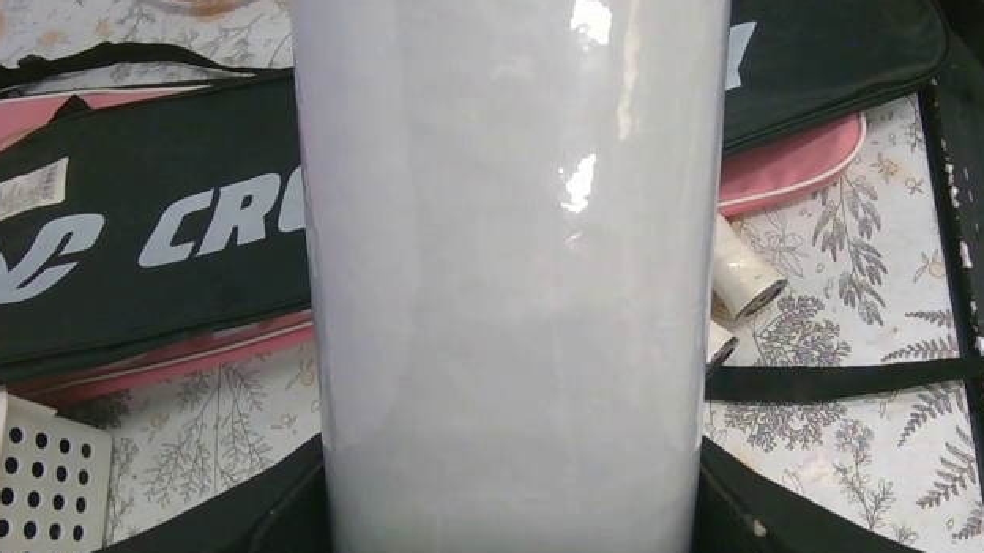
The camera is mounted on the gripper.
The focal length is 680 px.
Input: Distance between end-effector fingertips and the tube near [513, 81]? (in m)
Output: 0.088
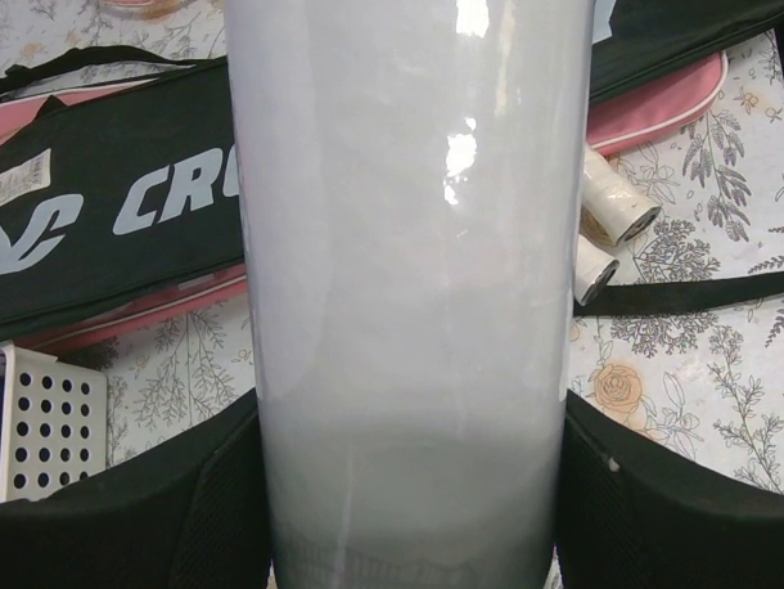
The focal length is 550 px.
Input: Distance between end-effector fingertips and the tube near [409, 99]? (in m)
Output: 0.088
